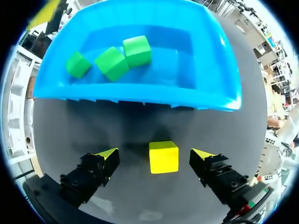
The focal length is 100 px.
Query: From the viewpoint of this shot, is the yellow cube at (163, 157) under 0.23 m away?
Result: yes
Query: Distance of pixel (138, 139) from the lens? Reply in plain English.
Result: In camera coordinates, pixel (138, 139) has a depth of 0.125 m.
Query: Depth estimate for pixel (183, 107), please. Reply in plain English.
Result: Seen from the camera, pixel (183, 107) lies at a depth of 0.129 m.
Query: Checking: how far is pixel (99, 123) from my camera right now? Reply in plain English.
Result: In this image, the depth of pixel (99, 123) is roughly 0.123 m.
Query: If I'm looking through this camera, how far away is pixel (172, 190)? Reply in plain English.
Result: By my estimate, pixel (172, 190) is 0.121 m from the camera.
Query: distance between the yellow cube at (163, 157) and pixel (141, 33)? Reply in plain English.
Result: In the real scene, the yellow cube at (163, 157) and pixel (141, 33) are separated by 0.190 m, point to point.
